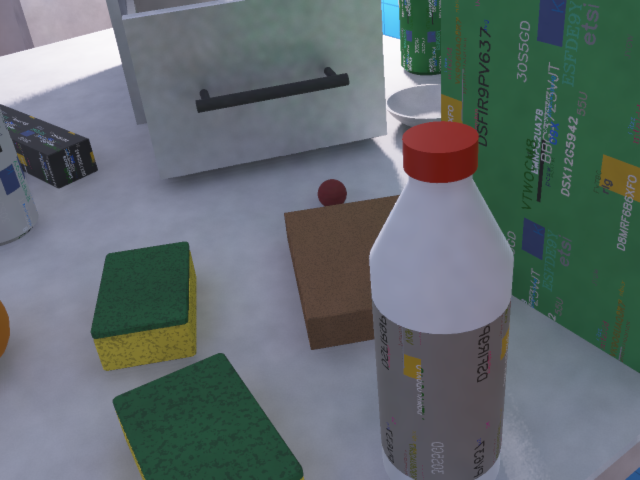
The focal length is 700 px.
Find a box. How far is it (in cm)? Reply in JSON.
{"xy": [49, 149], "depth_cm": 69.0}
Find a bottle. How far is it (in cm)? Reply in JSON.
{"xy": [441, 314], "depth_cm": 28.8}
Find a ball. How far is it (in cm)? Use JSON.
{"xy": [332, 192], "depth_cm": 59.8}
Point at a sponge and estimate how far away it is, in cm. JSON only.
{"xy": [146, 307], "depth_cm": 46.0}
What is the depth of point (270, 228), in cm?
59.6
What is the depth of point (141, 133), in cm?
79.9
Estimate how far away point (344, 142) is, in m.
0.693
